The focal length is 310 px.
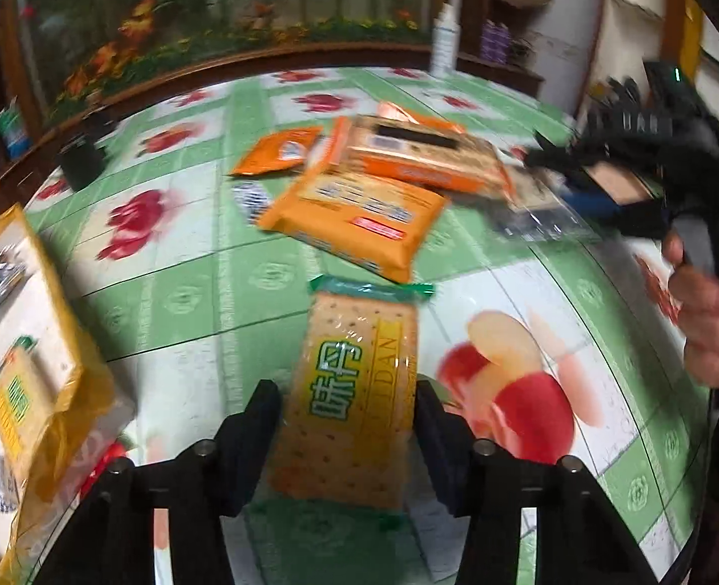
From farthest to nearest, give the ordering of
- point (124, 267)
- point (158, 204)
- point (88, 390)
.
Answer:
point (158, 204) > point (124, 267) > point (88, 390)

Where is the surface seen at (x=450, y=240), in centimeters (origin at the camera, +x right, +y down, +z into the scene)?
(5.8, -3.3, 19.0)

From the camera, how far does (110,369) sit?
12.2 centimetres

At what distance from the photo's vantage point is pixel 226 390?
0.404 feet

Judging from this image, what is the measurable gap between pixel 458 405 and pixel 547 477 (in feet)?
0.197

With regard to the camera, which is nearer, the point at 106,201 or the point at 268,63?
the point at 106,201

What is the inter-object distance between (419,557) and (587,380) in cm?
12.5

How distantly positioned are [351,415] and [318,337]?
0.037m

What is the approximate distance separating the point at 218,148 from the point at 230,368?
0.798 ft

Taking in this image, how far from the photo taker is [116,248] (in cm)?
17.8

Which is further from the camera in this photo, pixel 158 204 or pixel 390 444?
pixel 158 204

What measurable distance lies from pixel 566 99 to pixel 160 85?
1897mm

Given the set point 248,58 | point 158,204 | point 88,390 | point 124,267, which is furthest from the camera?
point 248,58

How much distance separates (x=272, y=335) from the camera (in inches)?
5.58

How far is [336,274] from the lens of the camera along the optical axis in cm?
16.8

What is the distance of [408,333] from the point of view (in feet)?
0.420

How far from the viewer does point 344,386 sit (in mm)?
116

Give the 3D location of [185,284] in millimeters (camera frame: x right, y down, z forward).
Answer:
(-101, -6, 159)

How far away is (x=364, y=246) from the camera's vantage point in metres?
0.160

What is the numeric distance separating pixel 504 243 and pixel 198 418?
207 mm

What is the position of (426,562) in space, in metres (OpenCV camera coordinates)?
(0.027, 0.102, 0.082)

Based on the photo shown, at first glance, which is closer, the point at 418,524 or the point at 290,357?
the point at 418,524

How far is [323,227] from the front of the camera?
0.548 ft
